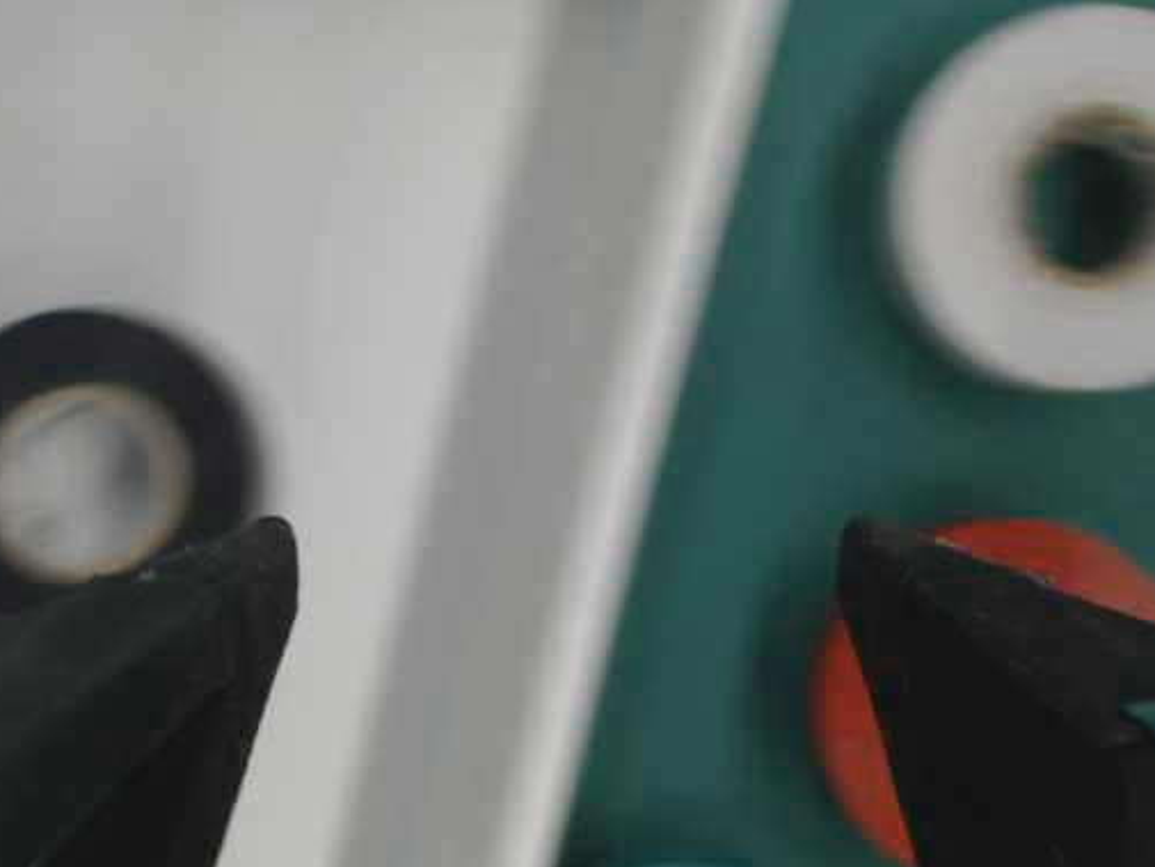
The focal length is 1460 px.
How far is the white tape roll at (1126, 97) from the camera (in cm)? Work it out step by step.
Actual size ~ 7.5 cm
Edges: (1090, 5), (1090, 387)
Apparent size = 387 - 5 = 382 px
Depth = focal length * actual size / apparent size = 1460 * 7.5 / 382 = 28.7 cm
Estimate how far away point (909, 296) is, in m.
0.298
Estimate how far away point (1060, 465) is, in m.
0.303
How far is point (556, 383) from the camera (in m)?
0.292
